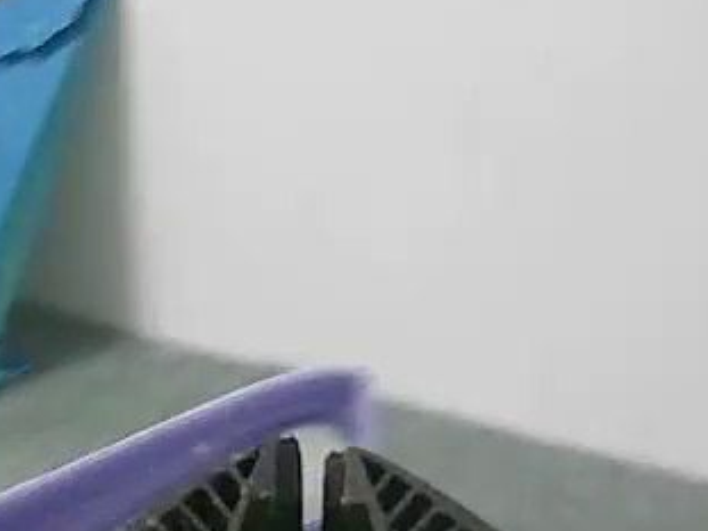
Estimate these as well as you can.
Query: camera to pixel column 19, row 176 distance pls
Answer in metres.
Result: Roughly 0.555 metres
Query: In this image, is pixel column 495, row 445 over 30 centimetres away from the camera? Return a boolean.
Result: True
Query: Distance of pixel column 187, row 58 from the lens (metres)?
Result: Roughly 0.578 metres
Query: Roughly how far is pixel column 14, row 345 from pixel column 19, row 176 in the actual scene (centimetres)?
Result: Roughly 12.7 centimetres
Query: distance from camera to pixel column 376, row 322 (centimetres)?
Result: Roughly 57.0 centimetres
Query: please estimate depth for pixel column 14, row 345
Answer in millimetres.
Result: Roughly 633 millimetres
